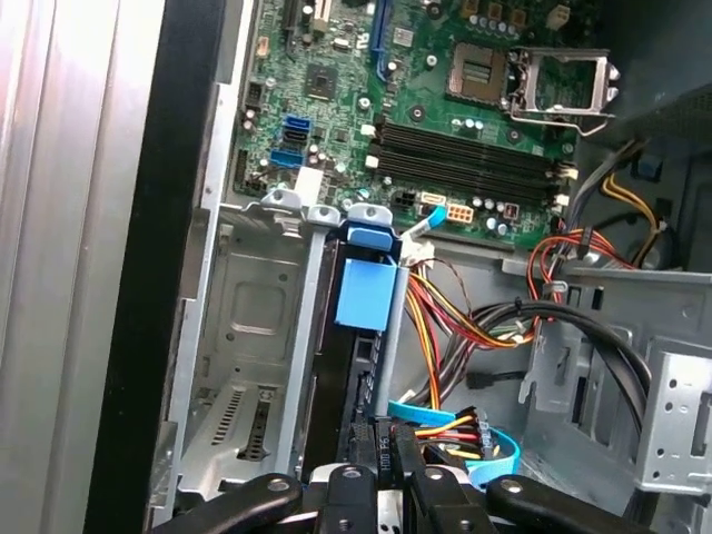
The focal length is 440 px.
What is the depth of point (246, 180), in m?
0.295
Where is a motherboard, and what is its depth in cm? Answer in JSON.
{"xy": [379, 100], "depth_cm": 31.0}
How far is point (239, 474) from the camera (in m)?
0.191
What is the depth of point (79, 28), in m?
0.300
